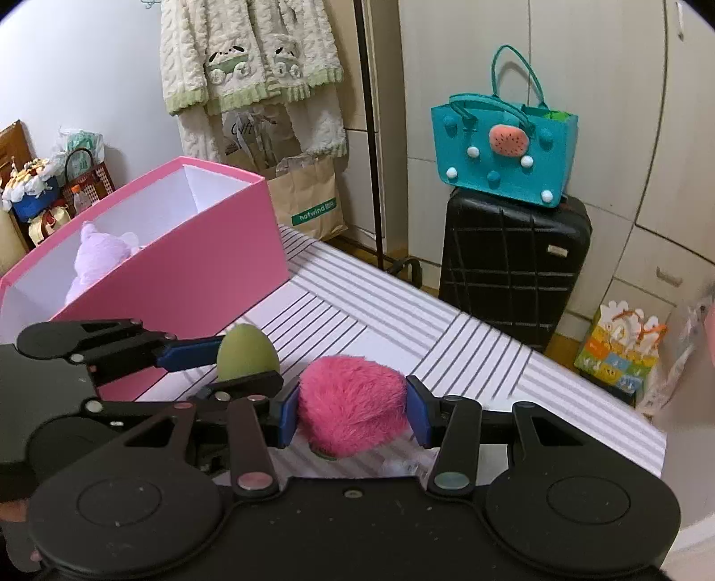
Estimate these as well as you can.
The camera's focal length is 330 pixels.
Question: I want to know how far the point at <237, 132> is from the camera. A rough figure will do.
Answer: About 124 centimetres.

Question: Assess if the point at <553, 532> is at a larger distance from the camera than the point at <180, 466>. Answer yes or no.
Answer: No.

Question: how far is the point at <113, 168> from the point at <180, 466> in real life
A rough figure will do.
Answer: About 151 centimetres.

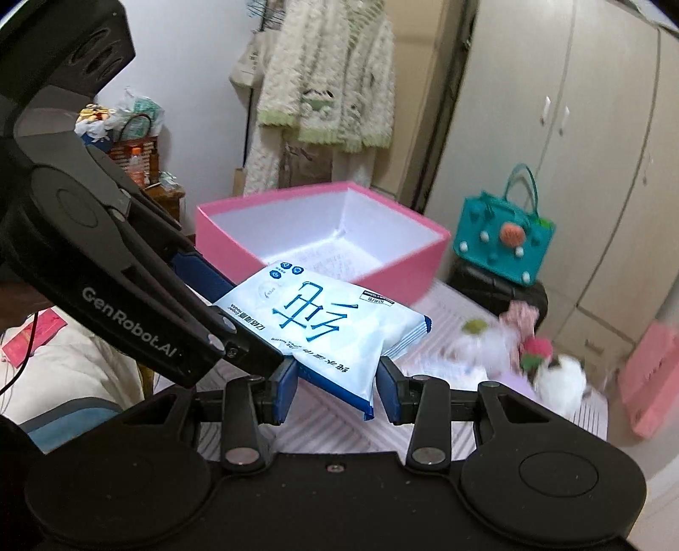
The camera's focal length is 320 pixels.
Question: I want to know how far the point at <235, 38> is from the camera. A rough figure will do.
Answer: About 105 centimetres.

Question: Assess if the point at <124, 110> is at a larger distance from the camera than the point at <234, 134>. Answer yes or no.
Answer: No.

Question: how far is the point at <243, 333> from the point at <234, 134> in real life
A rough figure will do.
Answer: About 157 centimetres.

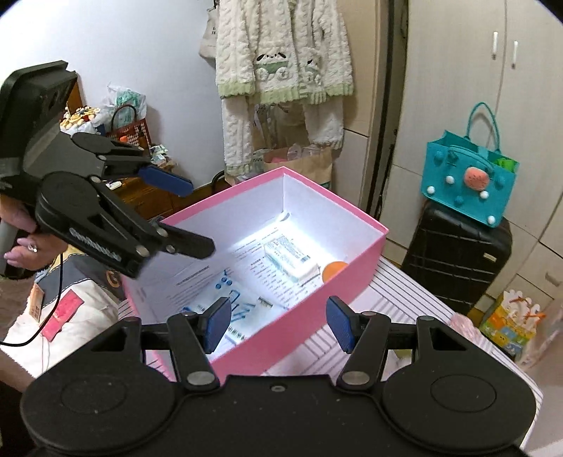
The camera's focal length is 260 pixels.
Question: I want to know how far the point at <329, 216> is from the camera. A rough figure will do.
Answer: About 37 centimetres.

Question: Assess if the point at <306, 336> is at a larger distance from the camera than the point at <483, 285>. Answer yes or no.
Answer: No.

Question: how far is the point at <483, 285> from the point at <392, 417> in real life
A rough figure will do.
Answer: About 92 centimetres.

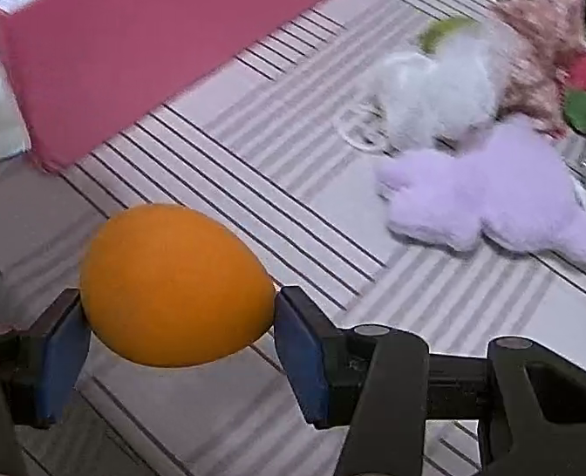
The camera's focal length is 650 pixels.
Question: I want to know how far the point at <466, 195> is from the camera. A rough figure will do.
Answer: About 30 centimetres.

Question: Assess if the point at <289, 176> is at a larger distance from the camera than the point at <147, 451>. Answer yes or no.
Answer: Yes.

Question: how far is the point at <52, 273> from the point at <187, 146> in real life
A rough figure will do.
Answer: About 10 centimetres.

